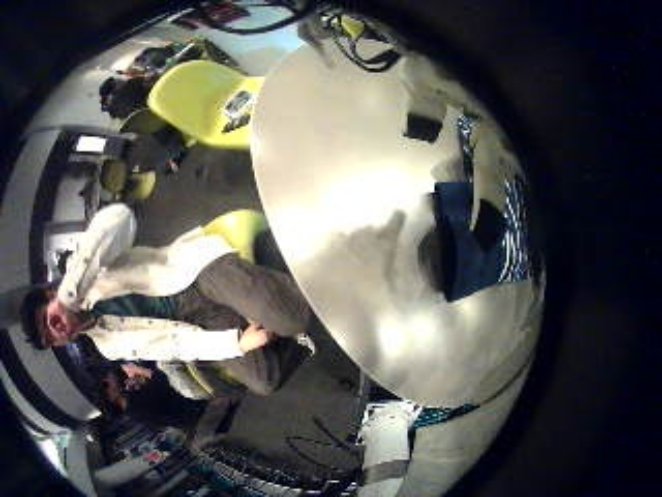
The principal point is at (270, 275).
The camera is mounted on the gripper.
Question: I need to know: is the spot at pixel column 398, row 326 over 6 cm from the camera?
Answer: yes

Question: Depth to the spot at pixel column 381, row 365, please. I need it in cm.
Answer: 15.6

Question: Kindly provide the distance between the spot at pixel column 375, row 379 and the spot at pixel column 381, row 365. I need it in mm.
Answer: 26

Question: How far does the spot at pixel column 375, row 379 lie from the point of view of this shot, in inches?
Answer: 6.3

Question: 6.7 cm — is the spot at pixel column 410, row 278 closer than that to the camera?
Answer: no

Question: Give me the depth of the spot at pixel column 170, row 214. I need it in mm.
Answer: 1548

